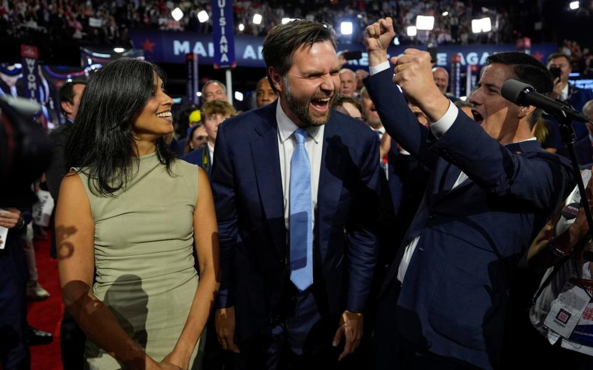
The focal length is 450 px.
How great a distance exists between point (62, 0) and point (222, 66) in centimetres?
1069

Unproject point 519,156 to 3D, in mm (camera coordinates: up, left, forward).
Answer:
(86, -679, 1383)

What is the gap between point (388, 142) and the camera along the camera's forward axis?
324 centimetres

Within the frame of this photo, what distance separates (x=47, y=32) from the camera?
12586mm

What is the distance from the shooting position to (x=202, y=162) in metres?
3.29

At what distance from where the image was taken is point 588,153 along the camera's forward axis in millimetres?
3045

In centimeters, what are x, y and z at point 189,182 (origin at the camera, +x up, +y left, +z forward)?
(1, 40, 170)

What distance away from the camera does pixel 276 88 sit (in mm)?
1932

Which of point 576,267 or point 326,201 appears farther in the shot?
point 326,201

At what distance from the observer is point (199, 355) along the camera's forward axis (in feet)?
5.59

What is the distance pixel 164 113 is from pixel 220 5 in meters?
4.88

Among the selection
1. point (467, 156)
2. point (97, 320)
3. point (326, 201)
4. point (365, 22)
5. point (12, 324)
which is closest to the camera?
point (467, 156)

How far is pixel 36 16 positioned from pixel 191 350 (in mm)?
14061

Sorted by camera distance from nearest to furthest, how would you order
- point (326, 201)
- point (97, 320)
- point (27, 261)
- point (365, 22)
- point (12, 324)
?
point (97, 320) < point (326, 201) < point (12, 324) < point (27, 261) < point (365, 22)

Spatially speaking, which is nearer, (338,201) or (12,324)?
(338,201)

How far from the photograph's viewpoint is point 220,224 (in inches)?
74.4

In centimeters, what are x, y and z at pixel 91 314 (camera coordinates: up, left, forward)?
(-42, 67, 147)

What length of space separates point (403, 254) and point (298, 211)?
445 mm

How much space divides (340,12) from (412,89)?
69.3 feet

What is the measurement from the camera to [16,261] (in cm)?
268

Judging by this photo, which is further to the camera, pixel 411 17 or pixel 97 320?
pixel 411 17

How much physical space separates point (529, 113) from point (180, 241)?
1355 mm

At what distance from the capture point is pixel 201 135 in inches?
162
